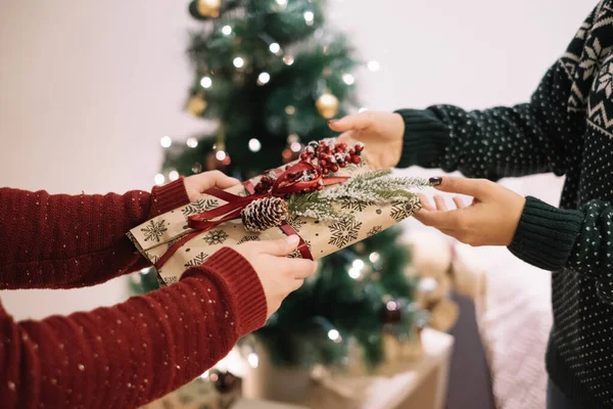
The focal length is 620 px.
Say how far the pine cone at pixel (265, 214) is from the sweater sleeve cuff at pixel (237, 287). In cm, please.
10.5 centimetres
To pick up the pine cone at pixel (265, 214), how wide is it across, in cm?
3.5 centimetres
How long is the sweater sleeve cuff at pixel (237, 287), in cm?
8.5 centimetres
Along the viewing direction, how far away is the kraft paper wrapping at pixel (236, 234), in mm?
717 millimetres
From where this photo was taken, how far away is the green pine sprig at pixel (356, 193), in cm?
73.4 centimetres
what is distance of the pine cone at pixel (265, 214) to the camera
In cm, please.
68.5 centimetres
